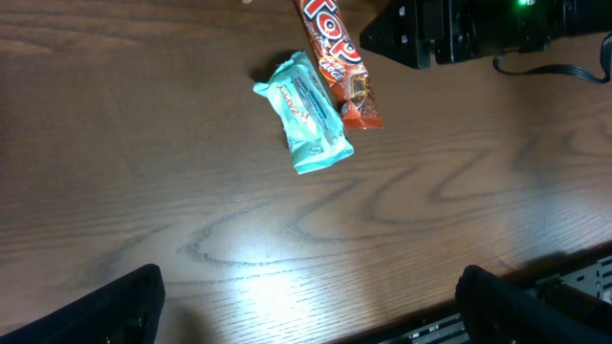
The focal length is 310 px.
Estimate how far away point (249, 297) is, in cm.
35.9
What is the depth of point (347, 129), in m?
0.367
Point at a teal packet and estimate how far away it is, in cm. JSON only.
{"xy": [294, 91], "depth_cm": 30.2}
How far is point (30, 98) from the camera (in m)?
0.283
